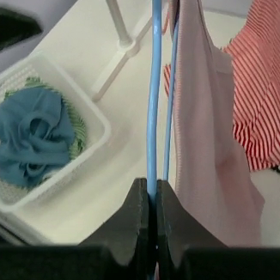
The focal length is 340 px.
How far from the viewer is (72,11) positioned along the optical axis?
105.3 cm

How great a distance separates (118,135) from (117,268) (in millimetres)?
737

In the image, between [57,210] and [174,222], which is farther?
[57,210]

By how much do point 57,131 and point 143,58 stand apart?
0.308 m

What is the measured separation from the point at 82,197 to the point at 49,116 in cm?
18.2

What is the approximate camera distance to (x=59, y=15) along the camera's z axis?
1.102 m

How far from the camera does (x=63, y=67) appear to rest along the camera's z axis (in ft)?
3.068

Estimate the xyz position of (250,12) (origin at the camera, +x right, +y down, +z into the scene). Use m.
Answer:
(0.235, -0.271, 0.700)

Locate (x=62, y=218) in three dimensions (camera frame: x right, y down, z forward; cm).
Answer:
(-16.1, 16.3, 70.7)

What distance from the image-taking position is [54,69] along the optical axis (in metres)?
0.794

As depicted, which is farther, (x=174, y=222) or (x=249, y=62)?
(x=249, y=62)

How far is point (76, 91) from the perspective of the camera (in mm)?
732

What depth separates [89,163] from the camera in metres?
0.713

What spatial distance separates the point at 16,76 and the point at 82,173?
11.95 inches

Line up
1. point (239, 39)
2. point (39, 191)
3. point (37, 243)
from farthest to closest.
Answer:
point (239, 39), point (37, 243), point (39, 191)

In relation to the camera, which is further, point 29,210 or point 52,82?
point 52,82

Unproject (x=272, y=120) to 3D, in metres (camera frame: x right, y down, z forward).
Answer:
(0.261, -0.038, 0.647)

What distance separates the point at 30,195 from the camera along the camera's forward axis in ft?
2.059

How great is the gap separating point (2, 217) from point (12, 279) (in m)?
0.786

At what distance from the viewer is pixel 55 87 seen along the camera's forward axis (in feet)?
2.706

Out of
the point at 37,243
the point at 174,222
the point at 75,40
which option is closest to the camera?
the point at 174,222

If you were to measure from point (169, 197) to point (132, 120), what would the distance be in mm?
676

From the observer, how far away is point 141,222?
0.092m
